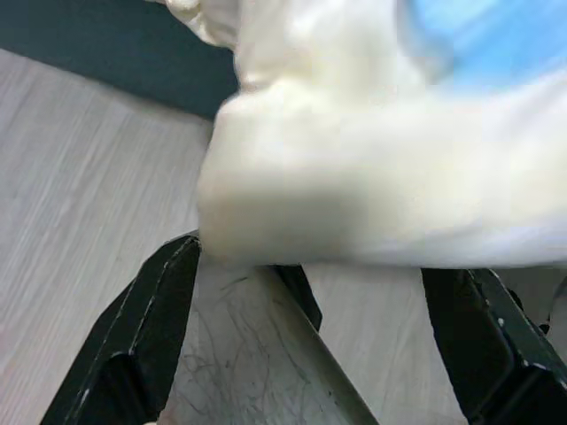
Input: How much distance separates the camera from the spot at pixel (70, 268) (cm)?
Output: Estimated at 45.0 centimetres.
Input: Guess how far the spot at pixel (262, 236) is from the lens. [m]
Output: That's 0.077 metres.
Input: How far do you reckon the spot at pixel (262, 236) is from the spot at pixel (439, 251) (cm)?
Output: About 3.5 centimetres apart.
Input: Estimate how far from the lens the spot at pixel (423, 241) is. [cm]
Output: Its depth is about 6.6 centimetres.
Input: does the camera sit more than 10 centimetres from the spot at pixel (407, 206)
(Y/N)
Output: N
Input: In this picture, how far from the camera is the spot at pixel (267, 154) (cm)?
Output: Close to 7.4 centimetres.
